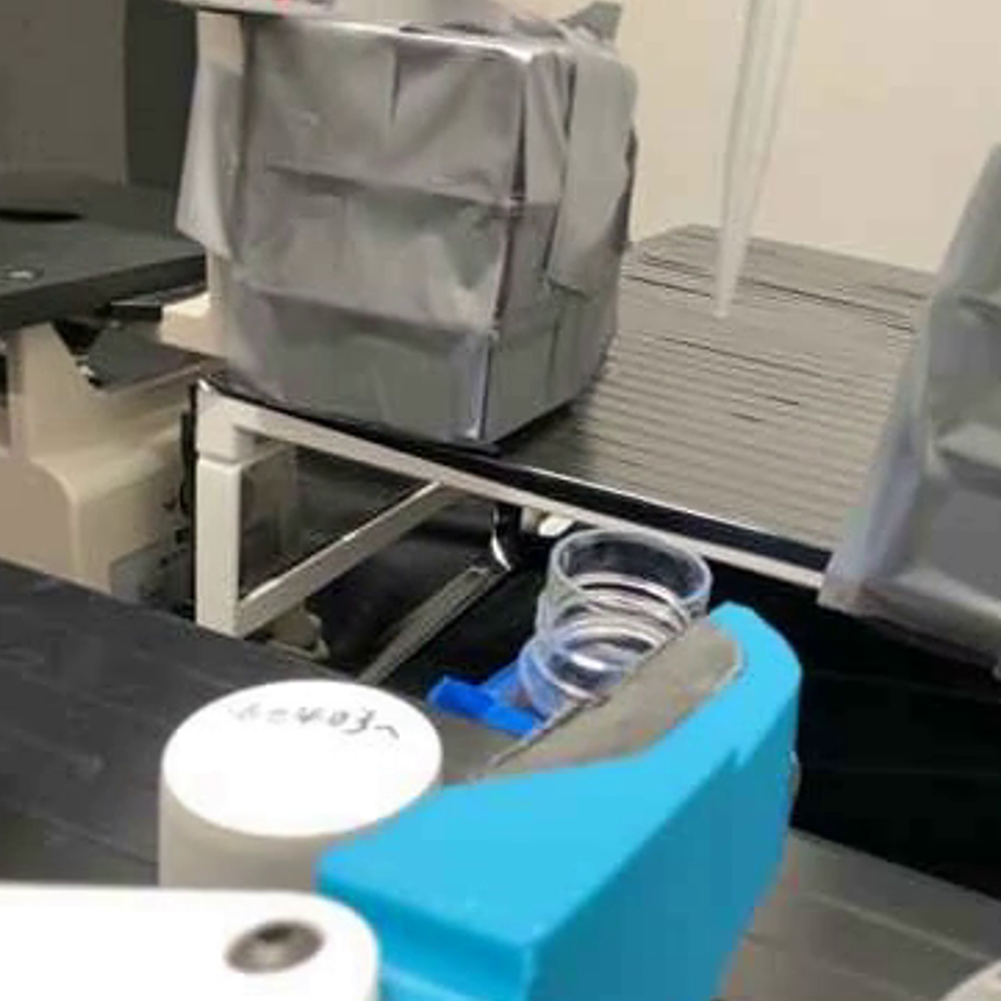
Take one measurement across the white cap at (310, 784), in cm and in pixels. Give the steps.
True size ≈ 3.5 cm
Edge pixels: (162, 784), (431, 784)
Size in the image = 431 - 162 = 269 px
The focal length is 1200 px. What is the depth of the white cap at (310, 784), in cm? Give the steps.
Distance from the camera = focal length × true size / size in the image = 1200 × 3.5 / 269 = 15.6 cm
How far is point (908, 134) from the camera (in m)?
0.795
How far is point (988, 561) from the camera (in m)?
0.288
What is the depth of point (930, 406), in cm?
28.0
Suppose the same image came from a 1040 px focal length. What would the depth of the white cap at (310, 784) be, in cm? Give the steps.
Distance from the camera = focal length × true size / size in the image = 1040 × 3.5 / 269 = 13.5 cm
